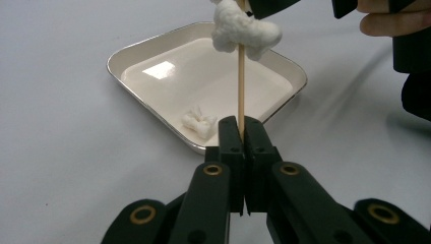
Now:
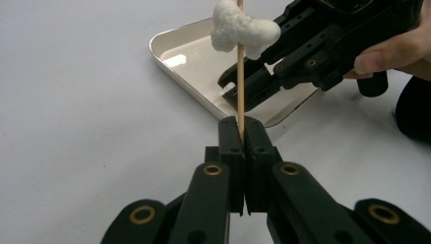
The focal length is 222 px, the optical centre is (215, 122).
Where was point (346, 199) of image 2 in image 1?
hidden
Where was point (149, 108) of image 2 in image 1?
[105, 135]
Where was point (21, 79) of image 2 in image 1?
out of view
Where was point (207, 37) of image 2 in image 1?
[174, 49]
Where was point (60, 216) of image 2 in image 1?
out of view
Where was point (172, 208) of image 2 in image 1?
on the gripper
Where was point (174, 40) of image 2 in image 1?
[135, 56]
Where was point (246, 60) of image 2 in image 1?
moved
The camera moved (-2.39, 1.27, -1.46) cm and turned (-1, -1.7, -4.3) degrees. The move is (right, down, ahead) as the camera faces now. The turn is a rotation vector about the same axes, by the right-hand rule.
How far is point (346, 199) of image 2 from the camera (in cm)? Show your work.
Match in image 1: hidden, so can't triangulate
Depth by eye ≈ 15.4 cm
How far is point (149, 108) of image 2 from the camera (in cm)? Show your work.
Match in image 1: (105, 135)
Lens distortion: small
Corrected for the turn = (105, 135) rotated by (1, 1.7, 4.3) degrees = (113, 123)
Shift in x = 113 - 149 = -36 px
Pixels from centre = 113 - 215 = -102 px
Depth = (focal length × move right - pixels from centre × move ahead) / shift = (222 × (-2.39) - (-102) × (-1.46)) / (-36) = (-530.58 - 148.92) / (-36) = -679.5 / (-36) = 18.9 cm
